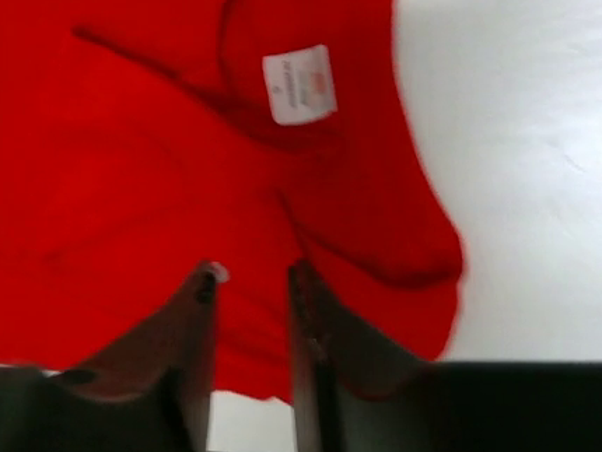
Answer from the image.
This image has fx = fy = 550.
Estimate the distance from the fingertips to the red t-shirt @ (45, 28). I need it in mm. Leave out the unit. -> 158
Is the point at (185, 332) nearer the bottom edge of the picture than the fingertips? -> yes
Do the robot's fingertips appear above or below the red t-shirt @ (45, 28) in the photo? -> below
